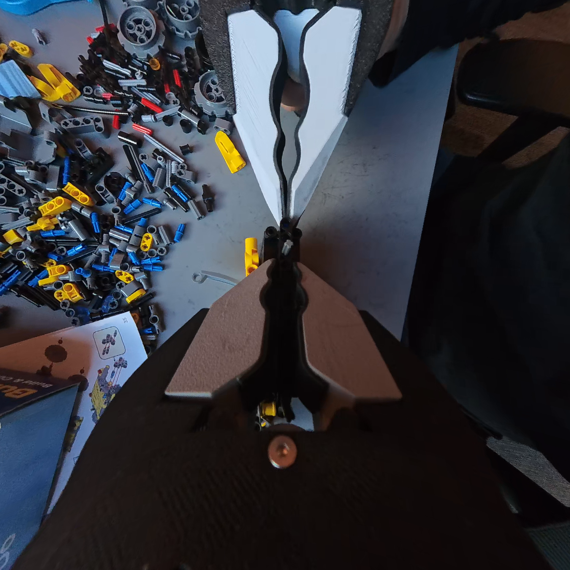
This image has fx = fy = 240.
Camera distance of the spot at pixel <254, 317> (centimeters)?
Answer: Close to 9.0 cm.
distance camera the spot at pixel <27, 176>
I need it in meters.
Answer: Roughly 0.190 m from the viewpoint.
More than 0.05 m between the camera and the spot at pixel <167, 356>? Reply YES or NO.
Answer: YES
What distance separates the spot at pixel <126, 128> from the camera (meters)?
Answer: Maybe 0.208 m.
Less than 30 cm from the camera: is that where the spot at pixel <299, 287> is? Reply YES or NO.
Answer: YES
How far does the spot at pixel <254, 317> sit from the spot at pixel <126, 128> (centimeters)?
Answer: That's roughly 22.8 cm.
